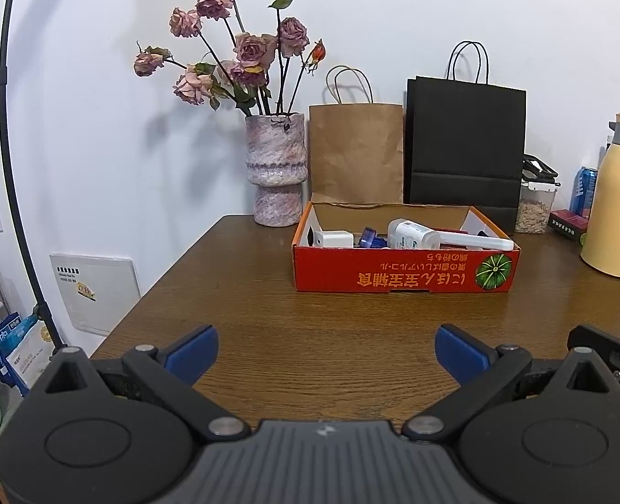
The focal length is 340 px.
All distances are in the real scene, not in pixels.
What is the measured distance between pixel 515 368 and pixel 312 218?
546 millimetres

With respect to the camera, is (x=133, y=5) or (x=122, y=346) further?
(x=133, y=5)

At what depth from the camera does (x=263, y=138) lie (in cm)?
64.3

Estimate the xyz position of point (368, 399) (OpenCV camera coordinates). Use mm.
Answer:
(53, 137, 293)

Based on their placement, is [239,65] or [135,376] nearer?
[135,376]

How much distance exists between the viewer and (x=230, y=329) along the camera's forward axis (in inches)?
15.73

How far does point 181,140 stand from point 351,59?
18.12 inches

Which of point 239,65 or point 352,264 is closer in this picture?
point 352,264

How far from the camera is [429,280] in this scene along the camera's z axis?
45.0 centimetres

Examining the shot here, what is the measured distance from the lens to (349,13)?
2.046 ft

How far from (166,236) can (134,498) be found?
3.102 ft

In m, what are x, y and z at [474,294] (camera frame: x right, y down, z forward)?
(0.237, 0.063, 0.449)

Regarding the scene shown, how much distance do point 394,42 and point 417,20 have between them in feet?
0.268

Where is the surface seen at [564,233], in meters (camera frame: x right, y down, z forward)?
(0.607, -0.040, 0.646)

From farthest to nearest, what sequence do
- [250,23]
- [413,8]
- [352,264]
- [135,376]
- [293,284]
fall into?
[250,23] → [413,8] → [293,284] → [352,264] → [135,376]

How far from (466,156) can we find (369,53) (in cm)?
31.4

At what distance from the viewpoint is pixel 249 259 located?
58.1 centimetres

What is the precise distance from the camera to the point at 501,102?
56.7 cm

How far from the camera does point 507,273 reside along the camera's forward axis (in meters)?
0.434

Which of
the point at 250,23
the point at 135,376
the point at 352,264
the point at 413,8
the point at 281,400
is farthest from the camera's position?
the point at 250,23

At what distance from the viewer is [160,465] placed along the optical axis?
4.6 centimetres

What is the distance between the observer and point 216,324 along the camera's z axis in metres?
0.408

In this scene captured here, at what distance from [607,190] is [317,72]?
65.8 centimetres
